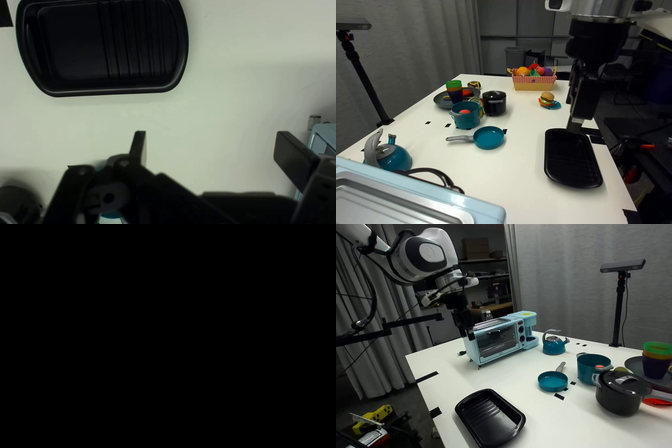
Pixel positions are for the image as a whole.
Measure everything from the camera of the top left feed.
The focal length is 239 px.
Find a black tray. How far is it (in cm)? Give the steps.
Location: (100, 43)
Edge pixels: (17, 46), (188, 38)
Size in pixels = √((188 - 17)² + (46 - 38)²) = 171 px
Physical size ≈ 25.8 cm
Distance from the camera = focal length × physical size / size in pixels = 239 × 25.8 / 171 = 36.1 cm
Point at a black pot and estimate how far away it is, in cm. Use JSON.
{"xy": [10, 200], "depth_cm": 45.5}
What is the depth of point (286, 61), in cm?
37.0
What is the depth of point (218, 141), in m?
0.43
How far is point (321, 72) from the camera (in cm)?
37.1
